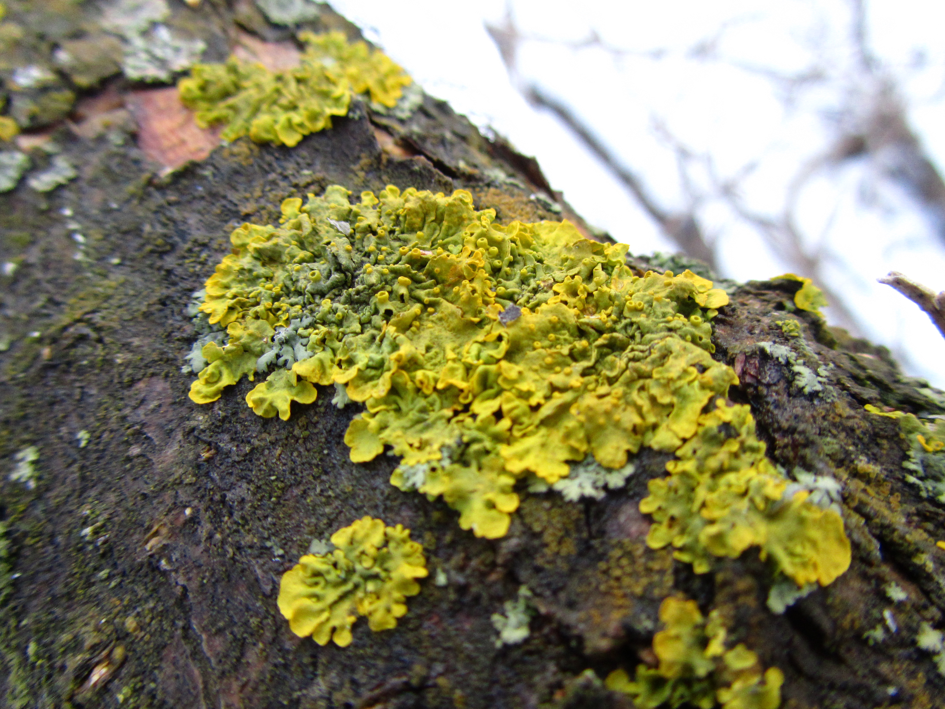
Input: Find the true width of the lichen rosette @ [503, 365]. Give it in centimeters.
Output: 3.0 cm.
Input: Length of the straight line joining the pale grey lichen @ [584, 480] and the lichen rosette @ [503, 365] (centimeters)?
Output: 1.3 cm.
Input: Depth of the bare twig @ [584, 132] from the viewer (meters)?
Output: 0.278 m.
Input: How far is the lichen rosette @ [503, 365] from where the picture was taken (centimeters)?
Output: 6.4 cm.
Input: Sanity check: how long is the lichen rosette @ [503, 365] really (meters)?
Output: 0.066 m.
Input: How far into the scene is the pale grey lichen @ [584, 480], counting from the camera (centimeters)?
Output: 6.0 cm.
